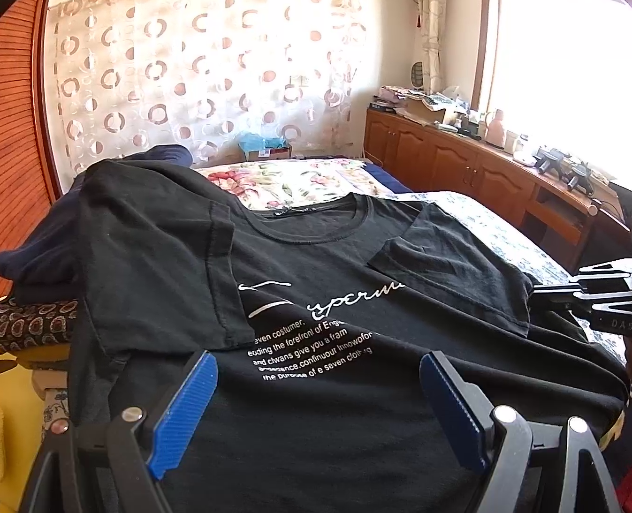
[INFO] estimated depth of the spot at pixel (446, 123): 1568 mm
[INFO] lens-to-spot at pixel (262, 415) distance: 165 mm
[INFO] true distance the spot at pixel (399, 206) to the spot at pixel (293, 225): 171 mm
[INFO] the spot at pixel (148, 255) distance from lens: 203 mm
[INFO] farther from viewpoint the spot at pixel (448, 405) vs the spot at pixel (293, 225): the spot at pixel (293, 225)
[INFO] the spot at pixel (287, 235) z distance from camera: 344 mm
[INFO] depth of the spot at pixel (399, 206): 427 mm
